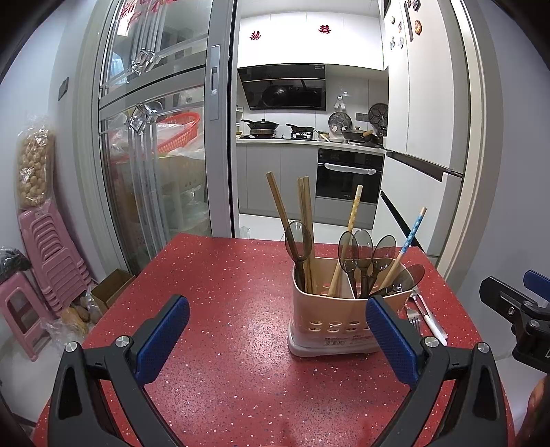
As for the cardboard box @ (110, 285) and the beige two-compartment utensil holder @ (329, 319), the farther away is the cardboard box.
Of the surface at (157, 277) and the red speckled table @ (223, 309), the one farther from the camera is the surface at (157, 277).
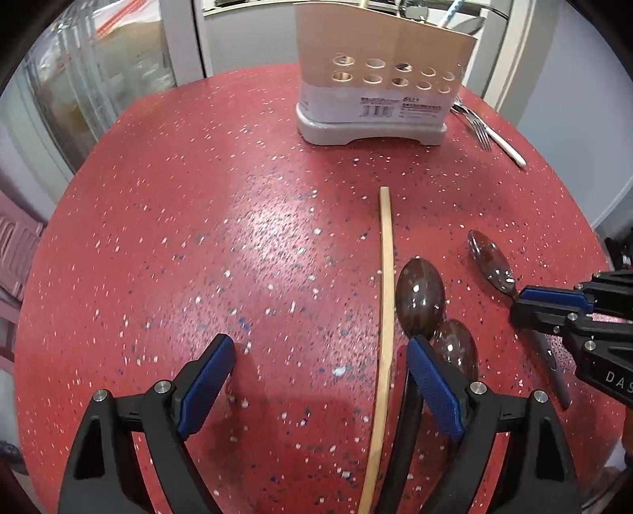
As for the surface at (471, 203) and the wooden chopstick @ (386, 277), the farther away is the surface at (471, 203).
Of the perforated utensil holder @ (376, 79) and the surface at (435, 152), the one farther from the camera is the surface at (435, 152).
